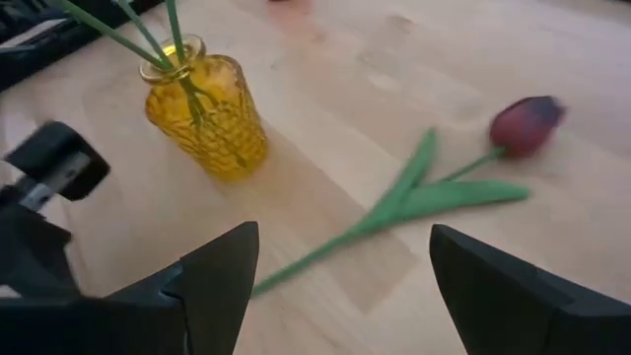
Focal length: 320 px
> How far laterally do the gripper fingers have to travel to be aligned with the yellow vase, in centimetres?
Estimate: 8.7 cm to the left.
> How should I move, left or right, to get my gripper in line with the maroon flower?
The maroon flower? right.
> teleop check: sideways distance from claw to the green stem @ <494, 154>, in centimetres?
Probably 11.4 cm to the right.
> Would moving the gripper 4.9 cm in its pointing direction leave it still before the yellow vase? (yes/no)
Yes.
